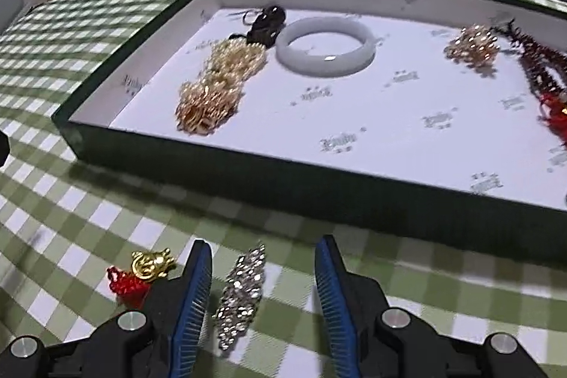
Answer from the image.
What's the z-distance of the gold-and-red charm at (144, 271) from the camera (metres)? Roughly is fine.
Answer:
around 0.14 m
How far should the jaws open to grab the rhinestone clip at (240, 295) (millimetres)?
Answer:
around 15 mm
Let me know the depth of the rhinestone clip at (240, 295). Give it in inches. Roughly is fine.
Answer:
around 5 in
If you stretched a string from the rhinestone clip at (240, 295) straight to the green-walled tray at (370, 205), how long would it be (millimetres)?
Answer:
around 59 mm
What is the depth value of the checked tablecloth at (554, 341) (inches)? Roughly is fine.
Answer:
around 4 in
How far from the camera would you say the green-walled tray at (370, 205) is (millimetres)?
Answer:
around 135 mm
